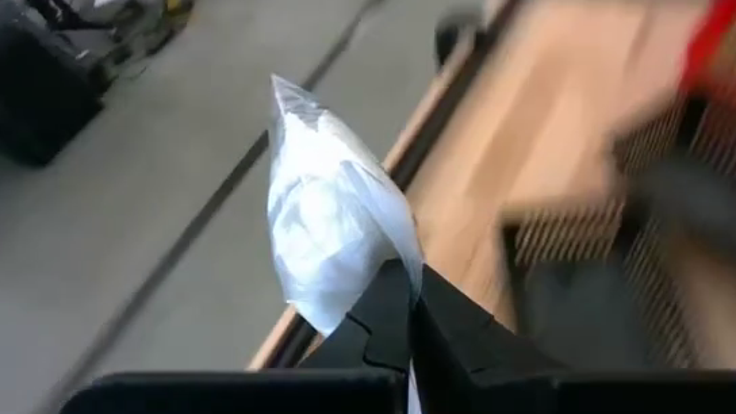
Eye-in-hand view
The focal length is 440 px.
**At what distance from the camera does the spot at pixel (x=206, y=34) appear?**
257.8 centimeters.

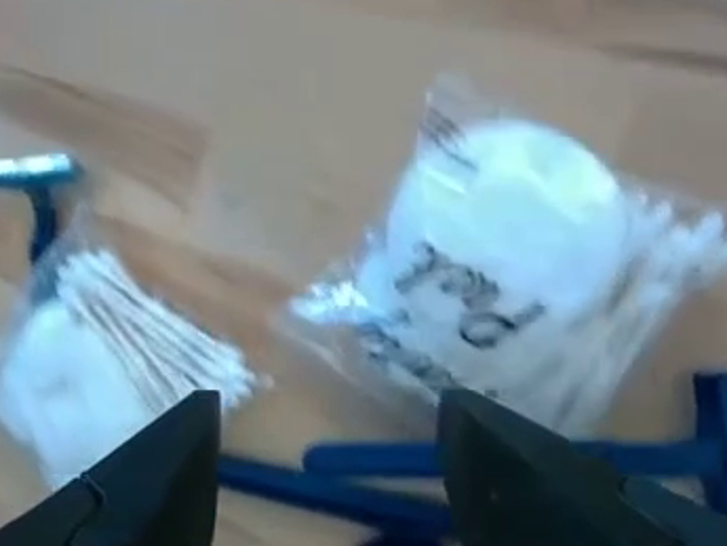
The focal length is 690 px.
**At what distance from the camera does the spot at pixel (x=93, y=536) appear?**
5.8 centimeters.

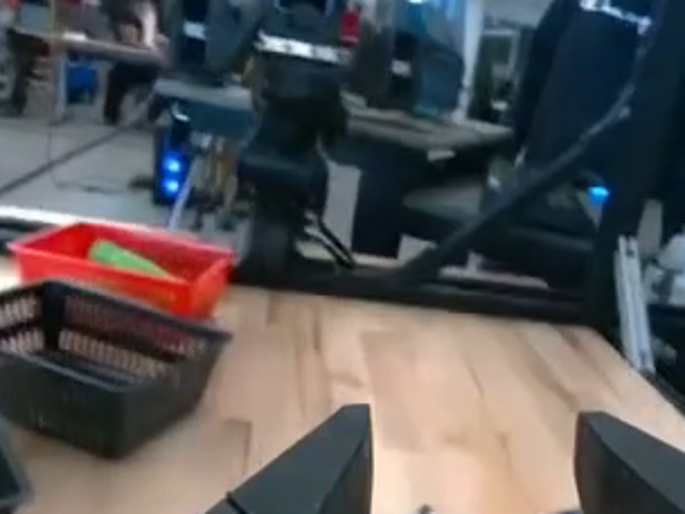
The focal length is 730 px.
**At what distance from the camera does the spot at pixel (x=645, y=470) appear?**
7.9 centimeters.

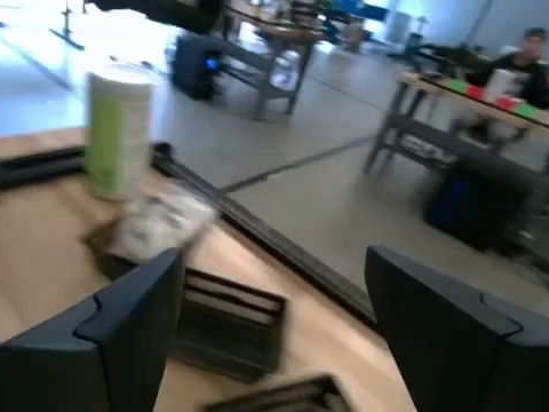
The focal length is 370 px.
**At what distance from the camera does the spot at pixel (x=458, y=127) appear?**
330.5 centimeters.

